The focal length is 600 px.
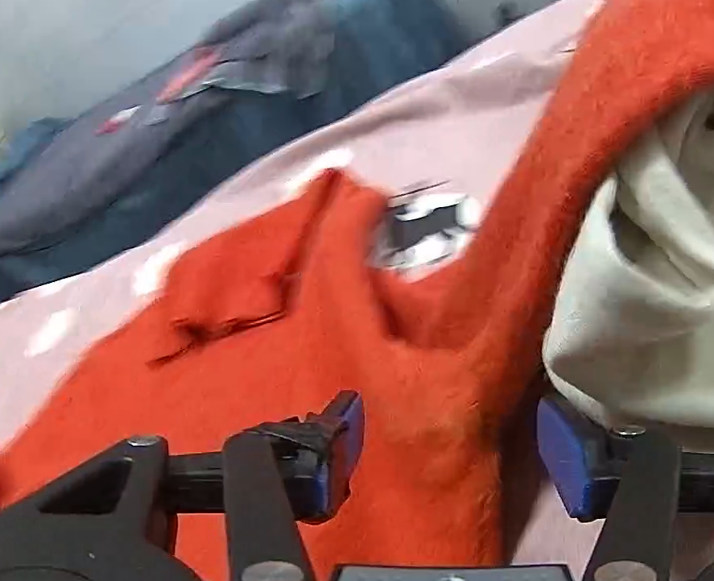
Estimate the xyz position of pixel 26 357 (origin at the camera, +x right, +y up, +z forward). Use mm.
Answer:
(-381, -79, 610)

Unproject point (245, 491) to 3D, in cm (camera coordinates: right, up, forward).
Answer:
(-1.6, -2.7, 7.7)

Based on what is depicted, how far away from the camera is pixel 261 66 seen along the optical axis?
902mm

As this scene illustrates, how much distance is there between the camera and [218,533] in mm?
253

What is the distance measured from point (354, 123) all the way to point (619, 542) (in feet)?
1.48

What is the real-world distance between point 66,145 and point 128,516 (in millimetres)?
1908

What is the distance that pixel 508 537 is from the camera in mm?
177

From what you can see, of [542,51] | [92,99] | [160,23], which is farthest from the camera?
[92,99]

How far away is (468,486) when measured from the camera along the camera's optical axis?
0.585ft

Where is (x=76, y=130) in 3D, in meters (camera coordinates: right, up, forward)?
(-0.955, 0.508, 1.806)

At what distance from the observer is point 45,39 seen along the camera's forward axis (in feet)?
6.08

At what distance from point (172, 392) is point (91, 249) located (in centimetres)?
111.1

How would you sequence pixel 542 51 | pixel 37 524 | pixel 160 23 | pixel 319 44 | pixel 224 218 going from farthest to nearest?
pixel 160 23 → pixel 319 44 → pixel 224 218 → pixel 542 51 → pixel 37 524

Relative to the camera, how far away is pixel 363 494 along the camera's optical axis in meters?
0.21

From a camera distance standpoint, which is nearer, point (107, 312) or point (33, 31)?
point (107, 312)

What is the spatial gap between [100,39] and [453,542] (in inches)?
81.58

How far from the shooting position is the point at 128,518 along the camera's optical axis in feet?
0.23

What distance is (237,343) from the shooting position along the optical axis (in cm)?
34.8

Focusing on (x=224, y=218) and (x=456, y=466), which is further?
(x=224, y=218)

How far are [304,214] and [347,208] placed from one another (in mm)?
38

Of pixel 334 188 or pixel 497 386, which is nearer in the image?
pixel 497 386

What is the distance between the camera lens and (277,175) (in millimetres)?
539

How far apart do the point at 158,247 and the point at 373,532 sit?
1.546ft
